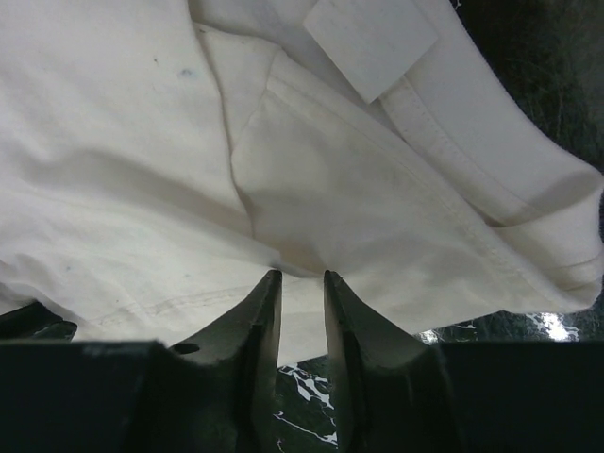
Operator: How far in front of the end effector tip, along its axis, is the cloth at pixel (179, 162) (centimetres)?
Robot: approx. 3.0 centimetres
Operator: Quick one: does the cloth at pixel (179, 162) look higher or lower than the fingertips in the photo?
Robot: higher
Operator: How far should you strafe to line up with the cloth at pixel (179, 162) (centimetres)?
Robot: 4.7 centimetres to the left
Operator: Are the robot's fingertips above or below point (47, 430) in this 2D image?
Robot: above
